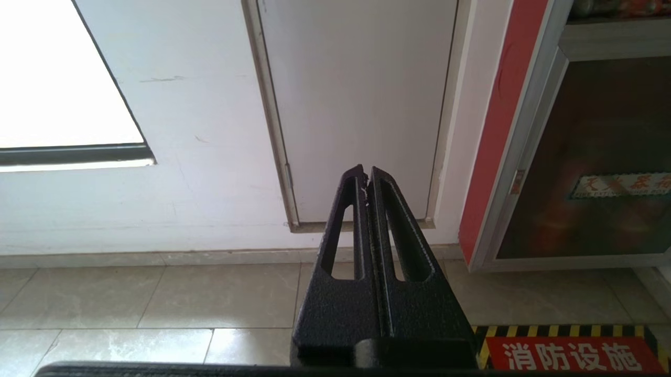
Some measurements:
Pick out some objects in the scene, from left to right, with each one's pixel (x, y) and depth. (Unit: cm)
window: [62, 106], 111.8 cm
white door: [354, 82], 99.6 cm
red floor sign: [629, 355], 109.5 cm

